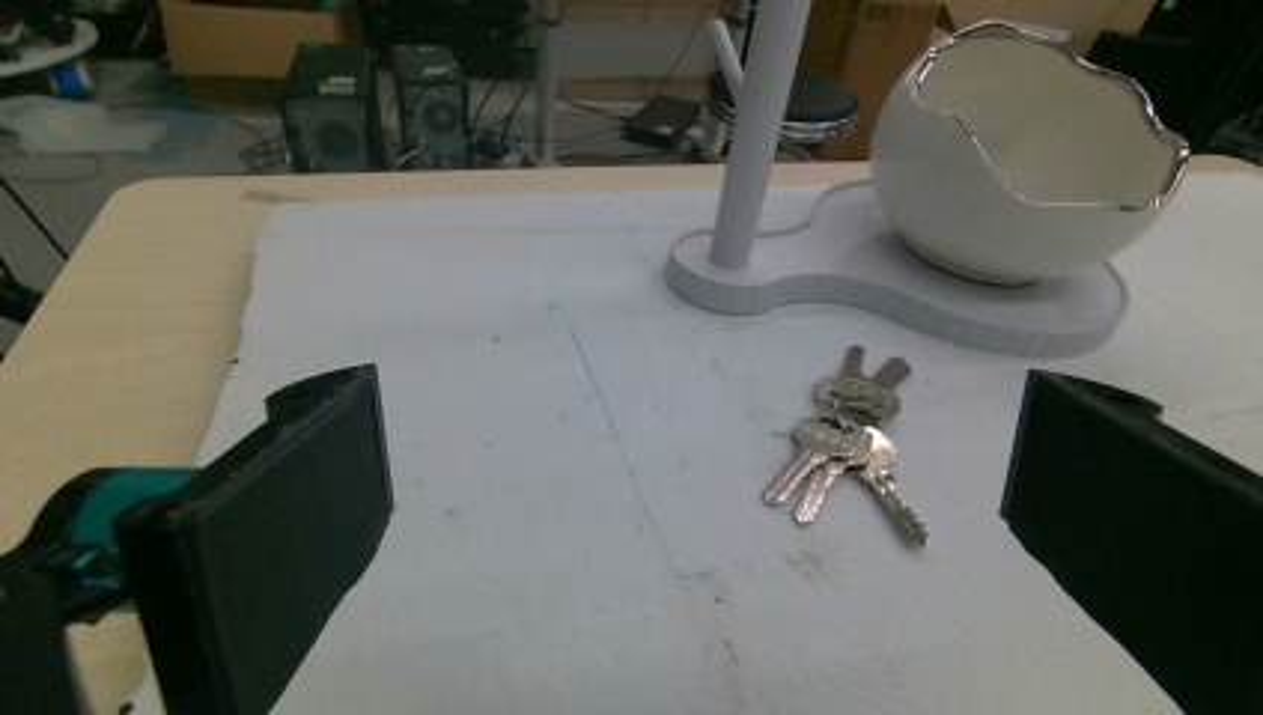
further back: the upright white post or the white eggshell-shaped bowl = white eggshell-shaped bowl
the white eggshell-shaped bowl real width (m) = 0.127
